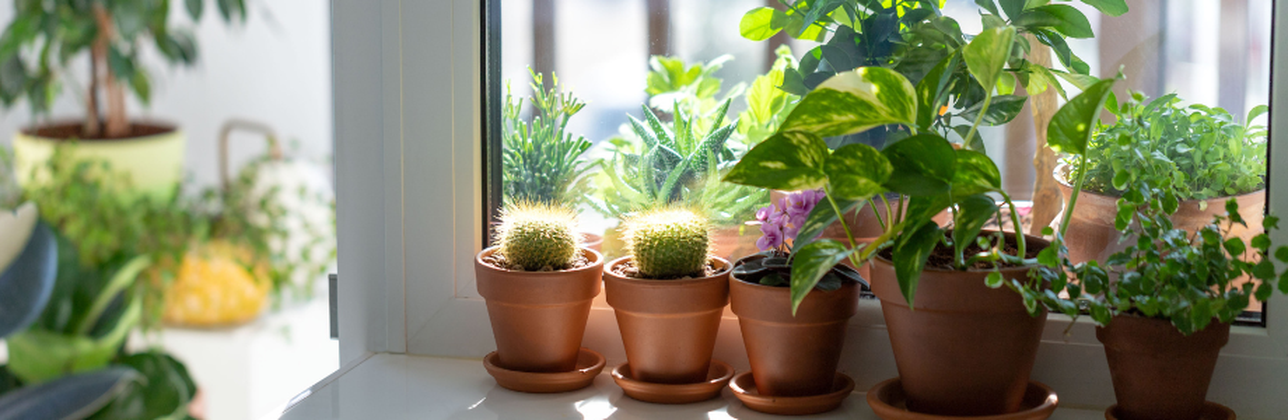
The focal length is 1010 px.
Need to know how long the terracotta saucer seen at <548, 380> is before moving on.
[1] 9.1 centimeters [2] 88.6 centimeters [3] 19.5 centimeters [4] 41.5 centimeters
[1]
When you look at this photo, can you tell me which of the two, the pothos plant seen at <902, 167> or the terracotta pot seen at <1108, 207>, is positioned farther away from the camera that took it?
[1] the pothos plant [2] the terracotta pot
[2]
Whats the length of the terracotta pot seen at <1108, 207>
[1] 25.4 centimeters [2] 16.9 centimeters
[2]
